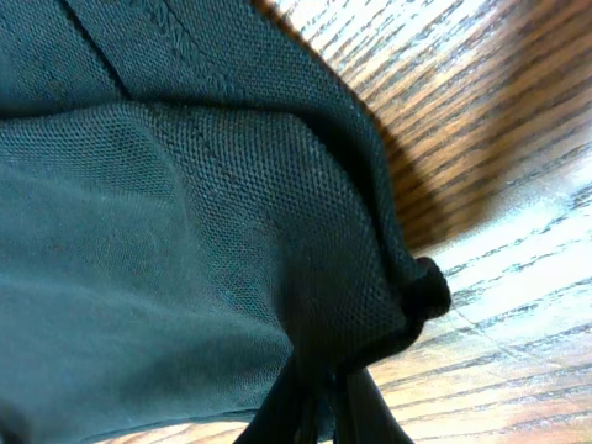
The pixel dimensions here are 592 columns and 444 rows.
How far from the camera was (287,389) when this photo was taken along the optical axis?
0.227ft

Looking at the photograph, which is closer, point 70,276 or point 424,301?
point 424,301

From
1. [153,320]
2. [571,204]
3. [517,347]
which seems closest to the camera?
[571,204]

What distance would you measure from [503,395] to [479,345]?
2.1 cm

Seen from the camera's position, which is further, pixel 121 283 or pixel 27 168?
pixel 121 283

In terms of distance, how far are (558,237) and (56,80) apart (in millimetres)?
111

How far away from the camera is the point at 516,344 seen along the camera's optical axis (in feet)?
0.30

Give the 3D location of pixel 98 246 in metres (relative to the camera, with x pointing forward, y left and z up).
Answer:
(0.129, 0.061, -0.007)

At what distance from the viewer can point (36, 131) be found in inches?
3.85

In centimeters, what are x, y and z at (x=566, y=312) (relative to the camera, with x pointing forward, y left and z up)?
(8.2, -5.8, -2.0)

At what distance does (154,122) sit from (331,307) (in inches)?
2.04

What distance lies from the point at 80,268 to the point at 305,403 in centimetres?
10.6

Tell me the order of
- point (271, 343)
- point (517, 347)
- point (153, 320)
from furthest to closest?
1. point (153, 320)
2. point (271, 343)
3. point (517, 347)

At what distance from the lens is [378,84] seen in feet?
0.22

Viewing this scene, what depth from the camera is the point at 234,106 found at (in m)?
0.08

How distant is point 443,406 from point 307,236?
0.255 ft

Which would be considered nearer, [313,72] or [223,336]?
[313,72]

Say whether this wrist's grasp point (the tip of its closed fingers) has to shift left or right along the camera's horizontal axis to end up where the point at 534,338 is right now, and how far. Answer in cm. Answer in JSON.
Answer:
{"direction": "right", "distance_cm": 4.9}

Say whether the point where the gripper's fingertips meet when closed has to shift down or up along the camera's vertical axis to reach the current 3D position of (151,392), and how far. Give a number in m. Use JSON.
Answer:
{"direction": "down", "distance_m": 0.040}

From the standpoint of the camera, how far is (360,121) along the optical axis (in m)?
0.07

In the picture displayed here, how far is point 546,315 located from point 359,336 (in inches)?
1.66

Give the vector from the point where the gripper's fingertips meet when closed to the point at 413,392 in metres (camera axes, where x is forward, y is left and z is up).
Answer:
(0.025, -0.030, -0.018)

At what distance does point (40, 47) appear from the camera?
0.291 ft

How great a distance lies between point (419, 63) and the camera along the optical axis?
0.208 feet

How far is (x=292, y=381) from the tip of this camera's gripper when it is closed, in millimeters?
24

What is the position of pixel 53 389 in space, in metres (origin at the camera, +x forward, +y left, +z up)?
(0.235, 0.137, -0.095)

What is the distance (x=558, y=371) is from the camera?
0.305ft
